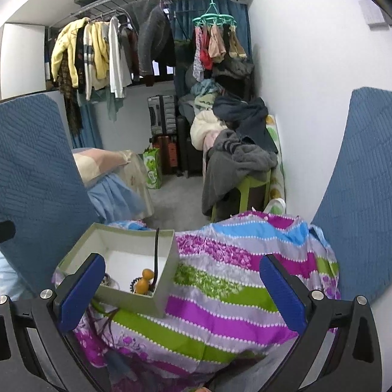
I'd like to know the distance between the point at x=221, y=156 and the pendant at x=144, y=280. I'd say 73.4 centimeters.
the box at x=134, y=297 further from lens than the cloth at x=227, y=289 No.
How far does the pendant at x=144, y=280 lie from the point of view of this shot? About 37.2 centimeters from the camera.
